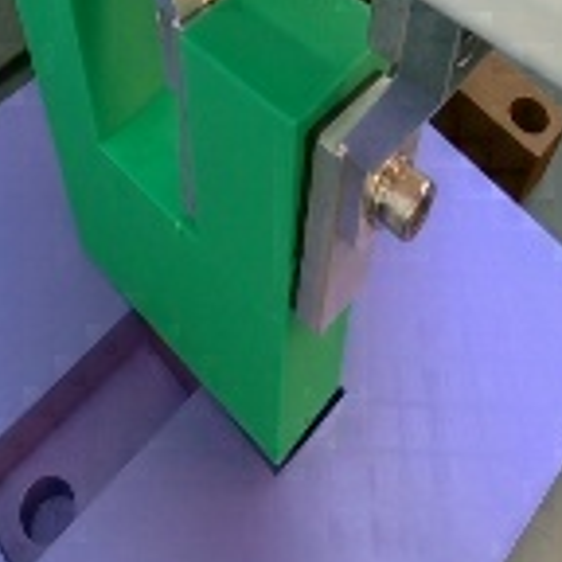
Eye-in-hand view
**Depth reading at pixel (40,489)? Use centimeters.**
20.8

**Say the depth of pixel (169,48). Use centimeters.**
13.4

**Work out how far pixel (392,286) is from the camera's viewpoint. Use centimeters.**
23.0

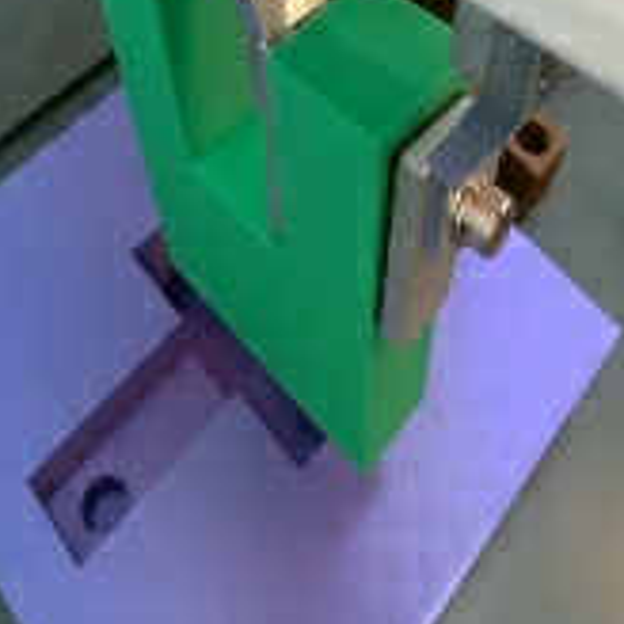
**Depth reading at pixel (500,618)? Use centimeters.**
25.3

**Say the depth of pixel (443,378). Use centimeters.**
23.9

**Work out how far pixel (192,622) is from the camera's viewpoint. Use centimeters.**
19.9

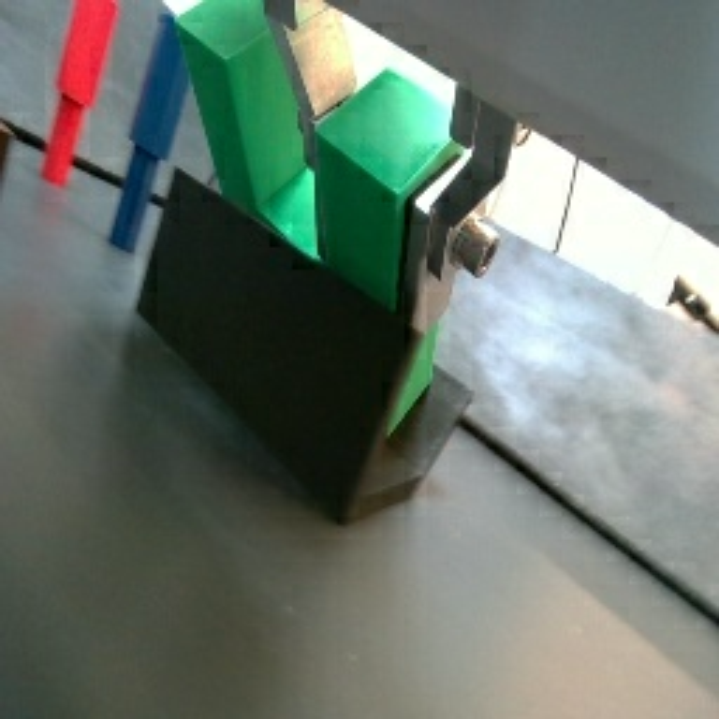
**Depth reading at pixel (453,577)? Use centimeters.**
14.0

**Say the depth of pixel (582,307). Use centimeters.**
40.4

**Work out how far pixel (498,655) is from the camera's viewpoint. Use centimeters.**
11.7

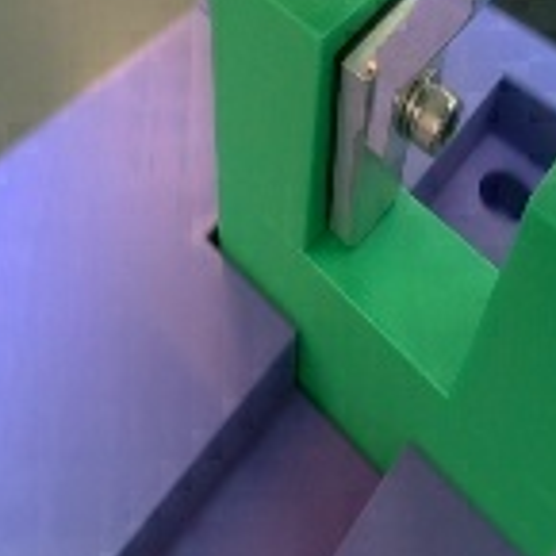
**Depth reading at pixel (254,13)? Use centimeters.**
11.5

**Say the depth of pixel (396,189). Use centimeters.**
14.8

**Work out how far pixel (13,251) is from the camera's viewpoint. Use centimeters.**
16.4

